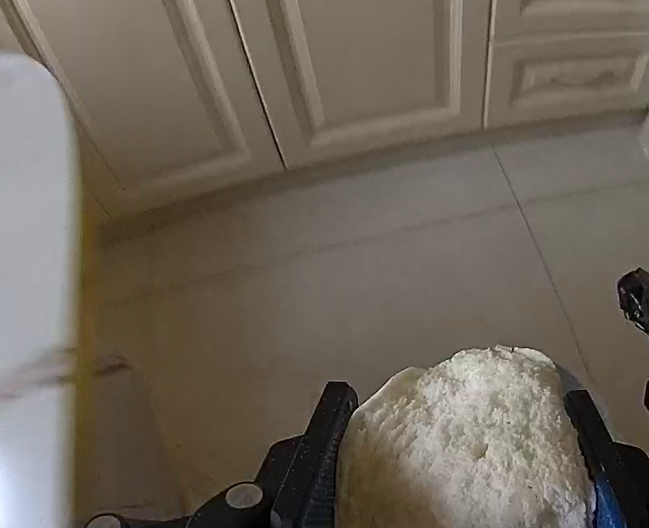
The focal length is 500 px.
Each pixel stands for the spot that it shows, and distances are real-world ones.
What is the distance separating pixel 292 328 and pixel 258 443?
0.208 m

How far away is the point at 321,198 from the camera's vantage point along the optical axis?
1.037 m

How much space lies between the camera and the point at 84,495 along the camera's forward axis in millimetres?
121

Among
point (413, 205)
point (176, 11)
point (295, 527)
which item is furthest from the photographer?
point (413, 205)

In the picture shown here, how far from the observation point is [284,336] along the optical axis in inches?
35.29

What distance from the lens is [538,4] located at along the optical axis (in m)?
0.708

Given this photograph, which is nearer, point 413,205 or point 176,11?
point 176,11

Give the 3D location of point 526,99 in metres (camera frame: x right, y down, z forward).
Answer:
(0.372, -0.320, 0.894)

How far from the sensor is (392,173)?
1036 mm

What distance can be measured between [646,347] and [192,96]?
2.890 ft

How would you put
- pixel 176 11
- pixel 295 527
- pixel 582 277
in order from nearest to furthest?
pixel 295 527 < pixel 176 11 < pixel 582 277

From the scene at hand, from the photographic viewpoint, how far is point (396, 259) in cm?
93.2

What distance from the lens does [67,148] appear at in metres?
0.202

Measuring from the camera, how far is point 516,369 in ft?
0.331

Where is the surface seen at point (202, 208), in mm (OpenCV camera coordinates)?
(-262, -116, 1064)

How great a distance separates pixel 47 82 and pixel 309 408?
0.675 metres

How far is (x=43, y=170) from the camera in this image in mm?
200

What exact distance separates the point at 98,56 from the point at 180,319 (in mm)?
495

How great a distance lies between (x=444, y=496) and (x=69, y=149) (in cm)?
19.9

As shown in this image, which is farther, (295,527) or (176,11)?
(176,11)

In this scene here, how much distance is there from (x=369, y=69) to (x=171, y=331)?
23.06 inches

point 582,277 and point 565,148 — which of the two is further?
point 565,148

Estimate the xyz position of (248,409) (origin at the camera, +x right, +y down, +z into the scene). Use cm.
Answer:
(-13.6, 23.9, 84.0)
